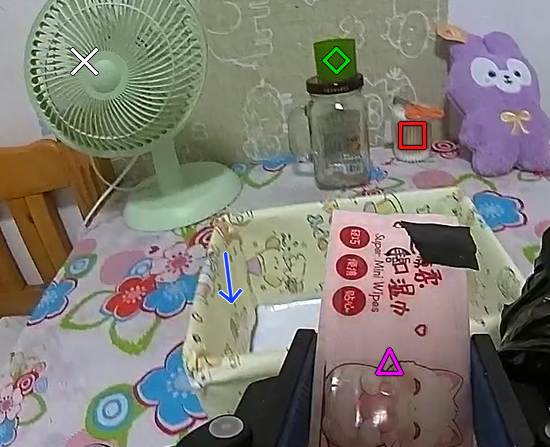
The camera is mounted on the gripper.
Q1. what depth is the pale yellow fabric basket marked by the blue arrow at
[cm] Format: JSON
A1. {"estimate_cm": 31.8}

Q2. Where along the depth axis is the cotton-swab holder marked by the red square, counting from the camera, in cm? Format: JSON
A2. {"estimate_cm": 60.0}

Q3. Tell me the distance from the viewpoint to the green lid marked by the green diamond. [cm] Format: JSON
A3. {"estimate_cm": 51.0}

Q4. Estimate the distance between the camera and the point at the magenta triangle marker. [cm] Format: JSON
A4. {"estimate_cm": 10.4}

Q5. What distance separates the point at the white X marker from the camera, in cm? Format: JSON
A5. {"estimate_cm": 42.2}

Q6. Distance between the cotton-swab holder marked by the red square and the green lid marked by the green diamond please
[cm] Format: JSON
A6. {"estimate_cm": 16.7}

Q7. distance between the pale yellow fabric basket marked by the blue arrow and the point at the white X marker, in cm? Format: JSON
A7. {"estimate_cm": 29.7}

